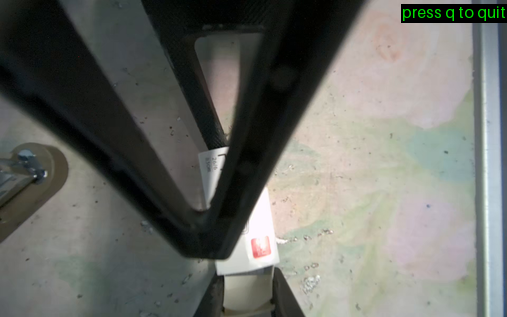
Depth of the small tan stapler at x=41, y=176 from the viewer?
About 94 mm.
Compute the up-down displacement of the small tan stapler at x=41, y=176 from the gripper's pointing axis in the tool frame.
45 mm up.
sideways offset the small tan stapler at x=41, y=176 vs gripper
107 mm to the left.
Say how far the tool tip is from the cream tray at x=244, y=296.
About 12 mm.
